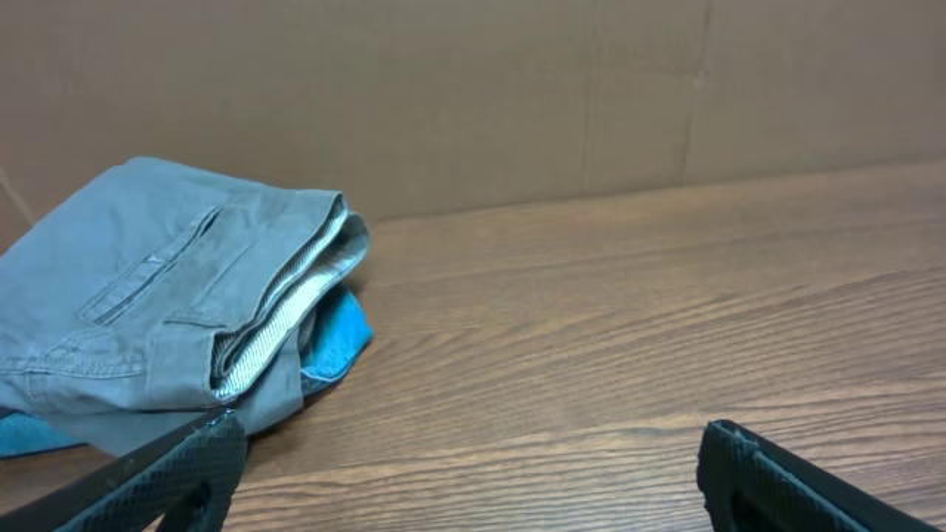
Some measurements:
How far should you strafe to line up with the cloth @ [175, 271] (cm)? 21.1 centimeters to the left.
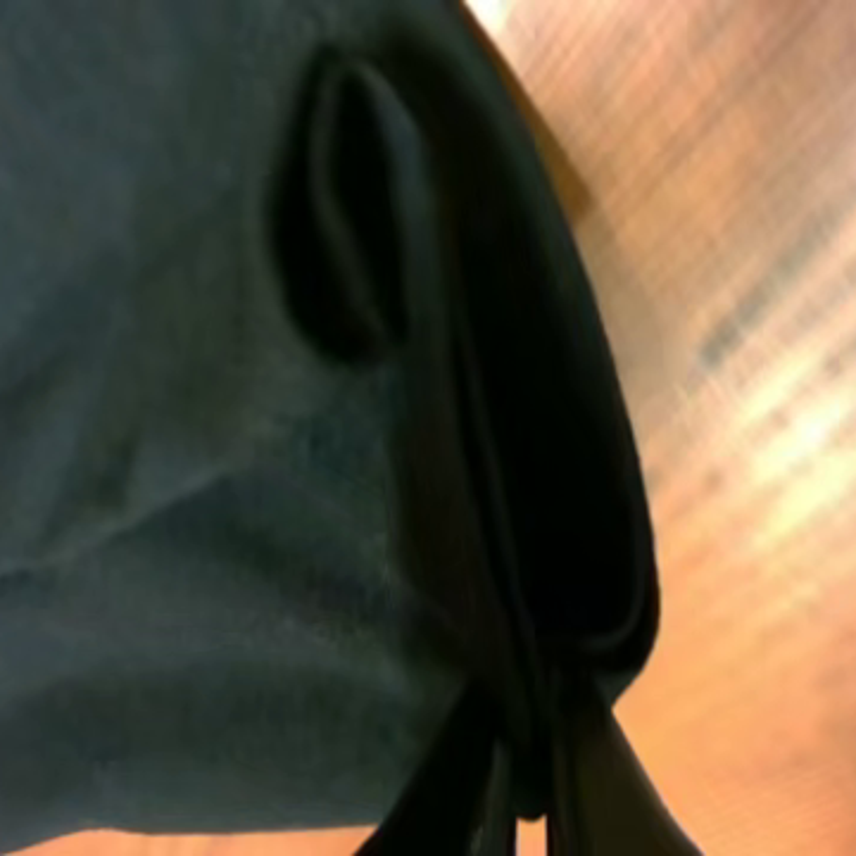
How far should you strafe to line up with the fabric @ [72, 609] (cm)? 12.5 centimeters to the left.
